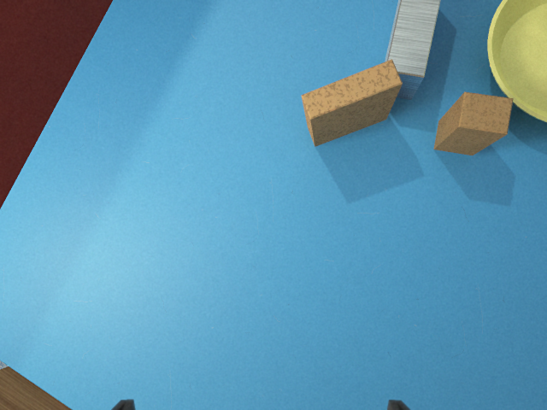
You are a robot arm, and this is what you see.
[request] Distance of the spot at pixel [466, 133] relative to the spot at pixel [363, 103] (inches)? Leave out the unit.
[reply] 2.6
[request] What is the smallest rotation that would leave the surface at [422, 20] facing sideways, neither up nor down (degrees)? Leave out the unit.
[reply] 90
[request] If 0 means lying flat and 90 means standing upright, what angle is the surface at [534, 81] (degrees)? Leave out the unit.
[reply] 0
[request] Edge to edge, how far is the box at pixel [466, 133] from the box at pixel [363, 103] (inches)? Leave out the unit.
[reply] 1.5
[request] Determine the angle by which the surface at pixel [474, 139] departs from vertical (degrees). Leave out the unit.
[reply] 0
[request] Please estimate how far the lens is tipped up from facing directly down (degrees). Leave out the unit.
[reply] 10
